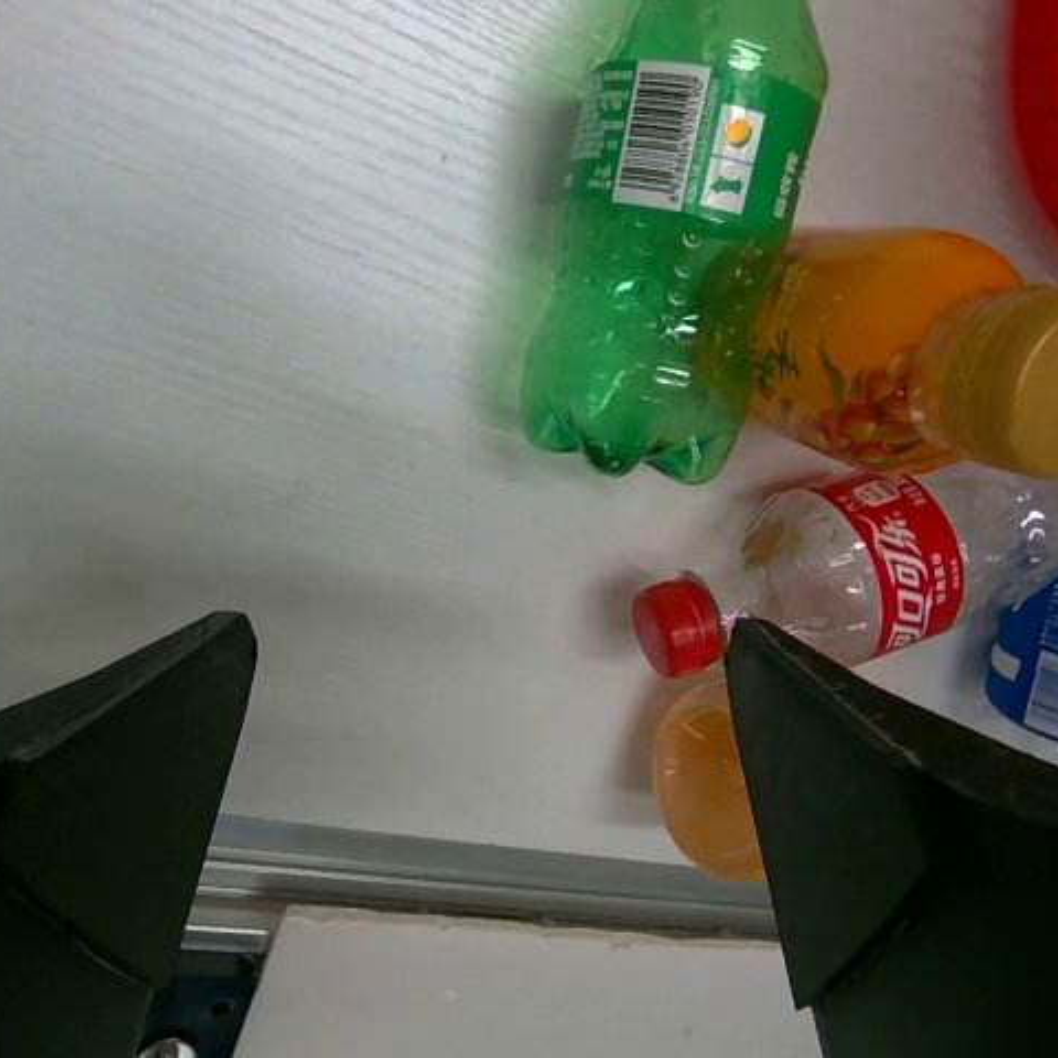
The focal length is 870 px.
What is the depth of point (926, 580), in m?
0.260
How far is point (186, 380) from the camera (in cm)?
23.1
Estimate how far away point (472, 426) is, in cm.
26.1
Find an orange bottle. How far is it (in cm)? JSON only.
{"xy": [909, 353], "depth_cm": 20.0}
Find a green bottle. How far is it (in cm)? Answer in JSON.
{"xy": [697, 126], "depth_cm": 19.4}
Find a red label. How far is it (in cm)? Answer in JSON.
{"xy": [893, 512], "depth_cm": 26.3}
